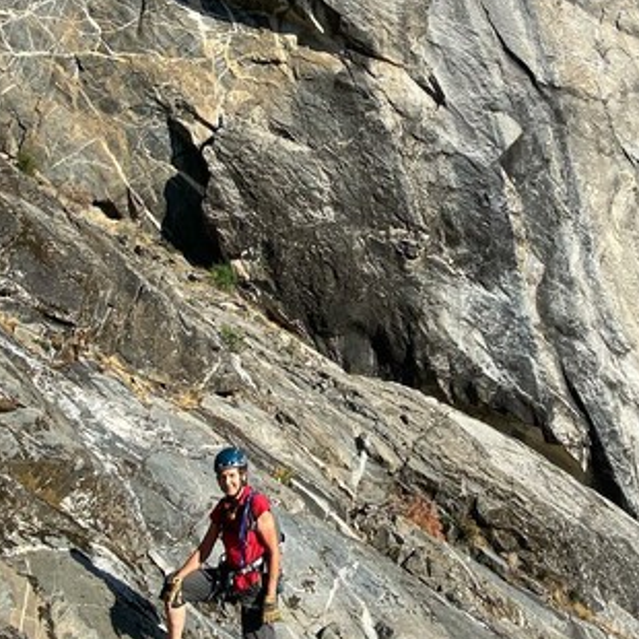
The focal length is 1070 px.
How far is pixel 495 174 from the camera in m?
16.5

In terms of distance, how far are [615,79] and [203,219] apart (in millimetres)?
7766

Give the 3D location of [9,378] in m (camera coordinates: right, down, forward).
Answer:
(-2.48, 0.46, 8.85)

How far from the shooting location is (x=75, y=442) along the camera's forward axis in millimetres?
8733

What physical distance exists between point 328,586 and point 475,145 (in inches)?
360

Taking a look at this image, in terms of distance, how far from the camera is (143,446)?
982 cm

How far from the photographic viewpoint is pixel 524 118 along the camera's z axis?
17013 mm

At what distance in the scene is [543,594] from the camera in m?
12.6

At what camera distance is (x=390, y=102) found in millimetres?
16404

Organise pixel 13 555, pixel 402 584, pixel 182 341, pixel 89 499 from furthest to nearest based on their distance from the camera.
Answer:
pixel 182 341 → pixel 402 584 → pixel 89 499 → pixel 13 555

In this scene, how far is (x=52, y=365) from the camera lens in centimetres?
1010

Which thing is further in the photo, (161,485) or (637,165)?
(637,165)

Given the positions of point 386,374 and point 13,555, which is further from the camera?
point 386,374

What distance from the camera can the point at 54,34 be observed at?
15731 mm

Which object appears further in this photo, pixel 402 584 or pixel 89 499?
pixel 402 584

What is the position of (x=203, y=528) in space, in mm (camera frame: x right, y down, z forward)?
(-969, 1755, 9206)

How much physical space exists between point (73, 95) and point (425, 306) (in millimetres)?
5971

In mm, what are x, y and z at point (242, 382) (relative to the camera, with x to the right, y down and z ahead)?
(-869, 710, 12330)

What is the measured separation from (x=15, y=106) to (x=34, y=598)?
33.0 ft

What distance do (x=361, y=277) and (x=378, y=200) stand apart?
1.20 meters

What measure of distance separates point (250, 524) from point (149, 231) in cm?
946

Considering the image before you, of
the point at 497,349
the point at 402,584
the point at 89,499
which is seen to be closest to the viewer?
the point at 89,499

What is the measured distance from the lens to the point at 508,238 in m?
16.2
